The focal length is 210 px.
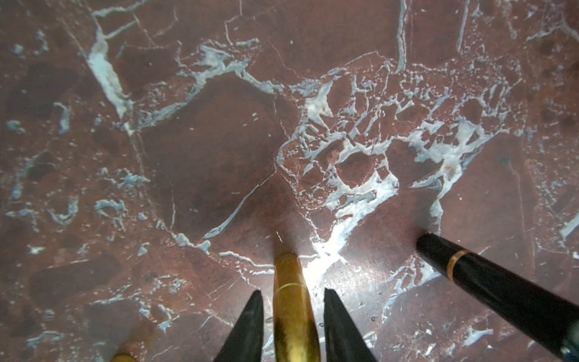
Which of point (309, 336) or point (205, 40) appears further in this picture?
point (205, 40)

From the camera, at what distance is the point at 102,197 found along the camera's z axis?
0.128m

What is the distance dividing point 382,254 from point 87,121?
20.0cm

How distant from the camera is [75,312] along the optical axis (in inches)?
5.29

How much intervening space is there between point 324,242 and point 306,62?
10.9 cm

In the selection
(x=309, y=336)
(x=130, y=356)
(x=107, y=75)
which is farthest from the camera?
(x=130, y=356)

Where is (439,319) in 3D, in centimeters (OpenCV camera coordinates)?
(11.4, 9.8, 15.7)

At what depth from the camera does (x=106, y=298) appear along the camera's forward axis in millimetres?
135

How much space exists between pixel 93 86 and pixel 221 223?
102mm

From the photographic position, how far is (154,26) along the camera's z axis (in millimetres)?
119

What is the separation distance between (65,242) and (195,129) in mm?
101

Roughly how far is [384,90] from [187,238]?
0.153 meters

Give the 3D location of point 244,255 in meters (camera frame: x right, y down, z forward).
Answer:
(-0.029, 0.046, 0.139)

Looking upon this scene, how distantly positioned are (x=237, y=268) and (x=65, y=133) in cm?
12.4

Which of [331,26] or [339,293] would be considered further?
[339,293]

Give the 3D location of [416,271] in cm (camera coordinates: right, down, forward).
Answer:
(9.2, 6.2, 15.1)

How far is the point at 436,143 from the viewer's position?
0.462 ft

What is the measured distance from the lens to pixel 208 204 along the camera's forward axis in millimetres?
133

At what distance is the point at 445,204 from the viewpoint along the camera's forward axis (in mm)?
147

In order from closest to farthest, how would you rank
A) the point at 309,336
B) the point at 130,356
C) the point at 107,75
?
the point at 309,336 < the point at 107,75 < the point at 130,356

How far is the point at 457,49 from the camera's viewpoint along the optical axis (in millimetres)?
135

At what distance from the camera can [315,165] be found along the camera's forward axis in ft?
0.445
